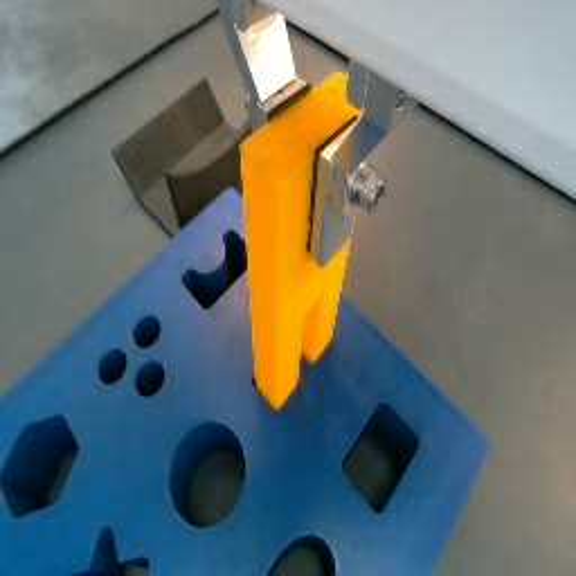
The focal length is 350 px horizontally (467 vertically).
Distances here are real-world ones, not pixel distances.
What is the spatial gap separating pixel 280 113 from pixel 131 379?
161 mm

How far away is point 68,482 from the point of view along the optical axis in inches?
7.68

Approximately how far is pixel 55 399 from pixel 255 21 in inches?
7.99

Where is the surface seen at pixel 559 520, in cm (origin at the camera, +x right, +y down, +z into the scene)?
(18.5, 11.5, 23.3)

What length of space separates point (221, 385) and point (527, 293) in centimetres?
27.3

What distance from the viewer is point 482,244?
33.2 centimetres

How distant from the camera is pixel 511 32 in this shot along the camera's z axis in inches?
2.19

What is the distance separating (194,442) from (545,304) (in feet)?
0.992

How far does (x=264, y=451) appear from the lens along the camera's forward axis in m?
0.203

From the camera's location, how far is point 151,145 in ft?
1.148

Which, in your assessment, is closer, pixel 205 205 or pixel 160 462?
pixel 160 462

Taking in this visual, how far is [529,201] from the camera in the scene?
354mm

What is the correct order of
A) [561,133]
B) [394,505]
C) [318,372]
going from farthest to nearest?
[318,372]
[394,505]
[561,133]

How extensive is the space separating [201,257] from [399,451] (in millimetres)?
172

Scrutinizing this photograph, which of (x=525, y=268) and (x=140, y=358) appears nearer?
(x=140, y=358)

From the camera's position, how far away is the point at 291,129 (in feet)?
0.394

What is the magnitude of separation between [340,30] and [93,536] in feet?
0.686

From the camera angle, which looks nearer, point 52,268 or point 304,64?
point 52,268

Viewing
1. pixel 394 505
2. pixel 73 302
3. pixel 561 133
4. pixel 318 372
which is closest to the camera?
pixel 561 133

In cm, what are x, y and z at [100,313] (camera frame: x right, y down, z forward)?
(-12.5, 1.2, 24.1)

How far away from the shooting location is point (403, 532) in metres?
0.185

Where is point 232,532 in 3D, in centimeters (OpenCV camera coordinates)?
(-2.6, 9.6, 18.5)

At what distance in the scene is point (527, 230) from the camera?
33.8cm
